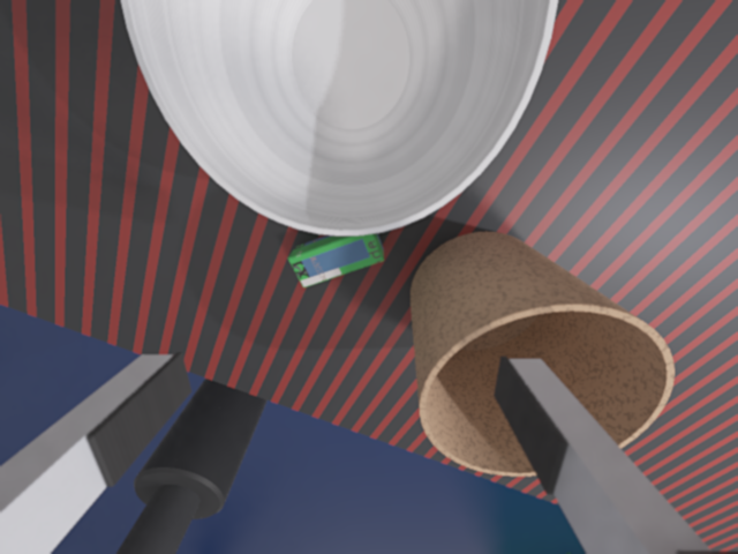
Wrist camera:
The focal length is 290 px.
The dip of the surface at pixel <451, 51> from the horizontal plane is 36°.
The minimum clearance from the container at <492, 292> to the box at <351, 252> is 3 cm.
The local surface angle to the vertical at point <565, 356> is 3°.
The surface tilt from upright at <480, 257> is 3°.
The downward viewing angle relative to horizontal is 63°.
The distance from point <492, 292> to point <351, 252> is 8 cm.
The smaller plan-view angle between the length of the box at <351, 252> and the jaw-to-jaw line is 21°.
